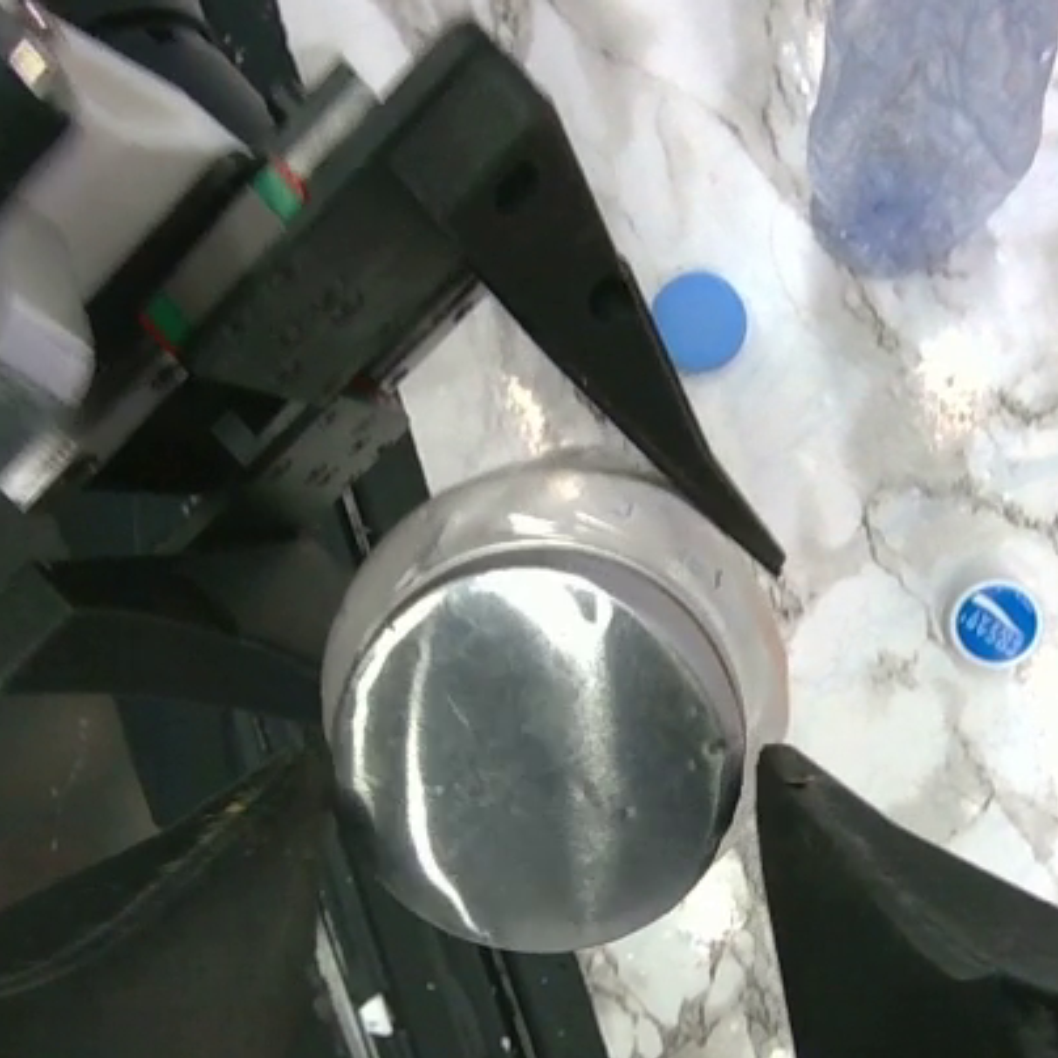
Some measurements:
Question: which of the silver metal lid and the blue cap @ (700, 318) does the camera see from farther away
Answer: blue cap

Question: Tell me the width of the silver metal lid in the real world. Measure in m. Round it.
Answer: 0.05

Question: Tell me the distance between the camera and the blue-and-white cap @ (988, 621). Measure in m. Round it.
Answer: 0.33

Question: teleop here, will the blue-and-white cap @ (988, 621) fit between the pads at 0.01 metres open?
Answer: No

